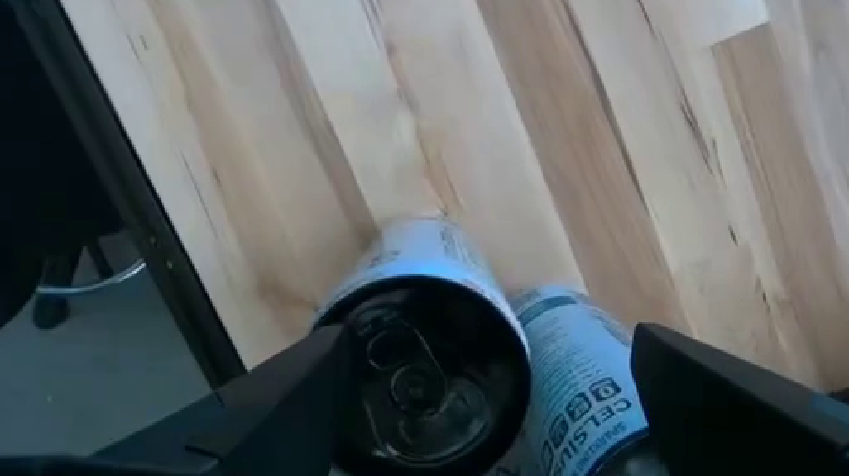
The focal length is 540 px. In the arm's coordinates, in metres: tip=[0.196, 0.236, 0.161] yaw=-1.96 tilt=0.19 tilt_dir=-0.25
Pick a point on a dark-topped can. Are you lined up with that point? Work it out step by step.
Dark-topped can: pixel (429, 367)
Going straight down, the gripper lands at: (494, 324)
Error right in the image: about -0.015 m
Error up in the image: about -0.009 m
Image right, in the arm's axes = (cos(yaw), sin(yaw)) = (cos(-1.96), sin(-1.96)) = (-0.379, -0.925)
Image up, in the arm's axes = (-sin(yaw), cos(yaw)) = (0.925, -0.379)
Move = error right * image right + error up * image up = -0.015 * (-0.379, -0.925) + (-0.009) * (0.925, -0.379) = (-0.003, 0.017) m
New position = tip + move = (0.196, 0.236) + (-0.003, 0.017) = (0.193, 0.253) m
Length of the move = sqrt((-0.003)^2 + 0.017^2) = 0.017 m
Lined up (within 0.02 m)? 0.017 < 0.02, so yes
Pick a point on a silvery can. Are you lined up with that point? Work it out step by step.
Silvery can: pixel (580, 410)
Going straight down, the gripper lands at: (494, 324)
Error right in the image: about 0.028 m
Error up in the image: about -0.036 m
Image right, in the arm's axes = (cos(yaw), sin(yaw)) = (cos(-1.96), sin(-1.96)) = (-0.379, -0.925)
Image up, in the arm's axes = (-sin(yaw), cos(yaw)) = (0.925, -0.379)
Move = error right * image right + error up * image up = 0.028 * (-0.379, -0.925) + (-0.036) * (0.925, -0.379) = (-0.044, -0.012) m
New position = tip + move = (0.196, 0.236) + (-0.044, -0.012) = (0.152, 0.224) m
Length of the move = sqrt((-0.044)^2 + (-0.012)^2) = 0.046 m
Lined up (within 0.02 m)? 0.046 >= 0.02, so no
